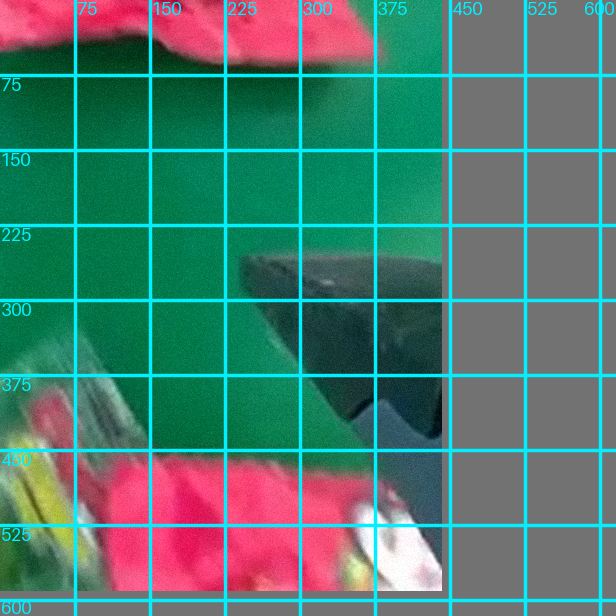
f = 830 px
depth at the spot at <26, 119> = 5 in
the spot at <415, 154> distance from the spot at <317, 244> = 1 in
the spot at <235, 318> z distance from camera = 6 in
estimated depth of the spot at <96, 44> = 6 in
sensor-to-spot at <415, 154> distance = 6 in
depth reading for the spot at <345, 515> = 5 in
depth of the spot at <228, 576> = 5 in
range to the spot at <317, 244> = 6 in
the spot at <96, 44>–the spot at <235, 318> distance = 2 in
